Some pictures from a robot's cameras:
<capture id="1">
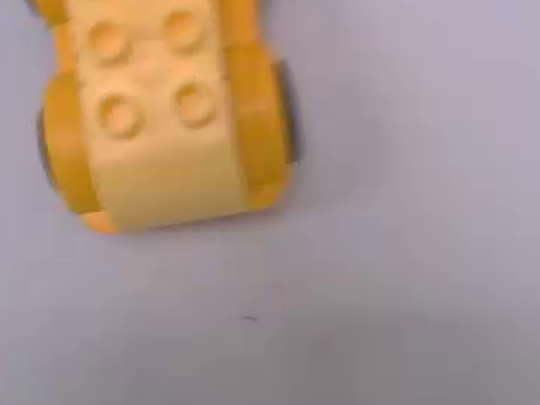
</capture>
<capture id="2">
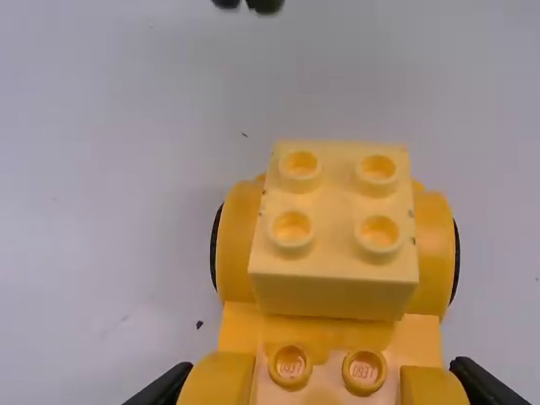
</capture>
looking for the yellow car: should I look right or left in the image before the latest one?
left

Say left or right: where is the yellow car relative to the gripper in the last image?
right

